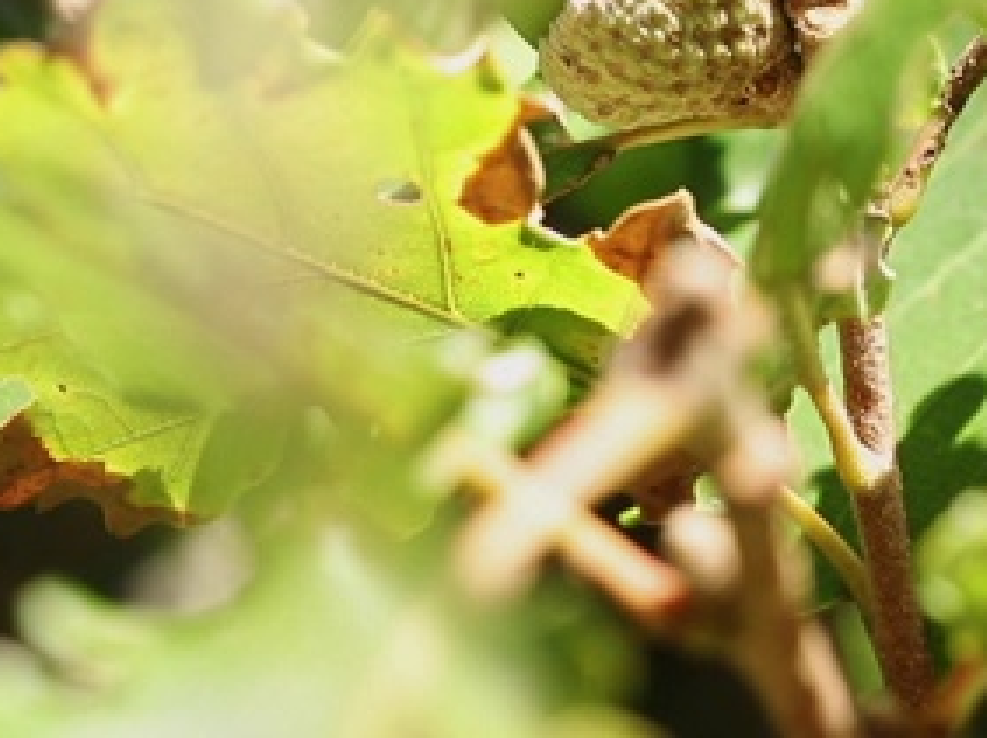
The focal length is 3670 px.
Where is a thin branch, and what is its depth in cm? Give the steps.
Pixel: (887, 519)
Edge pixels: (859, 320), (911, 715)
Apparent size = √((911 − 859)² + (715 − 320)²) = 398 px
Actual size ≈ 2.6 cm
Depth = focal length × actual size ÷ apparent size = 3670 × 2.6 ÷ 398 = 24.0 cm
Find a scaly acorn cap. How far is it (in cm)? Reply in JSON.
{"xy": [684, 12], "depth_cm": 26.1}
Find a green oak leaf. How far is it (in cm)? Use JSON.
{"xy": [201, 253], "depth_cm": 22.2}
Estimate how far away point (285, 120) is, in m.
0.237
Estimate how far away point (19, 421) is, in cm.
25.1
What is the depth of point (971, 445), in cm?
26.4
